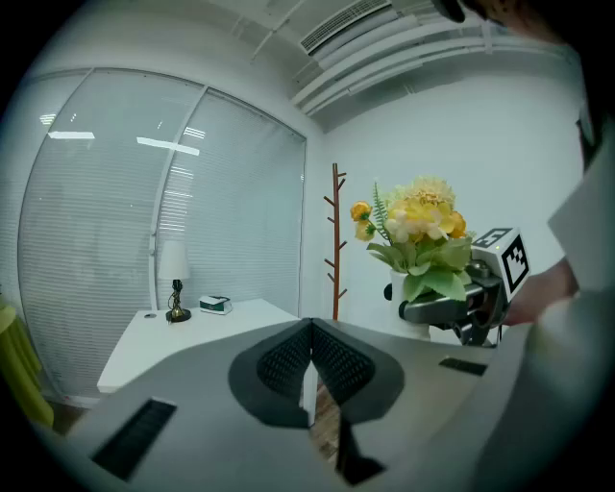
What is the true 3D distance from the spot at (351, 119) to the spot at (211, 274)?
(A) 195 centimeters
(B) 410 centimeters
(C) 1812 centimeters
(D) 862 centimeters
A

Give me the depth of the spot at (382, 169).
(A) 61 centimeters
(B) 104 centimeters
B

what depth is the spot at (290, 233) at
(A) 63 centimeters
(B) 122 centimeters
B

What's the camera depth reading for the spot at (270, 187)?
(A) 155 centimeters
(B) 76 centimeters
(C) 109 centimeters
C

